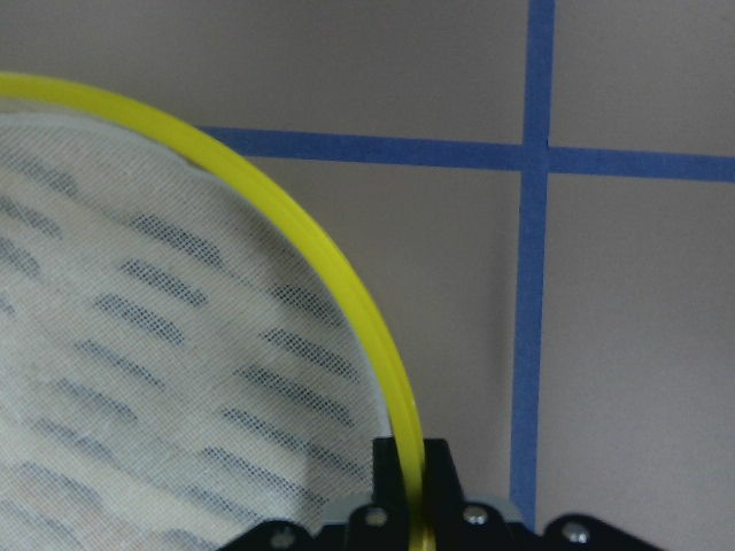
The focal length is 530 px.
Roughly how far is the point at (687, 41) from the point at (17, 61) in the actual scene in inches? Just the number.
9.6
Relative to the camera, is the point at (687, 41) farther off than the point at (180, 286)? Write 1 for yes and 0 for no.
1
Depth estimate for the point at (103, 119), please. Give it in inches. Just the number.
5.5
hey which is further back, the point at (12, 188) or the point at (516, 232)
point at (516, 232)
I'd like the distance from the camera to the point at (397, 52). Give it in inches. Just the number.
7.6
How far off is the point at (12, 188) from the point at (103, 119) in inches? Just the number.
1.6
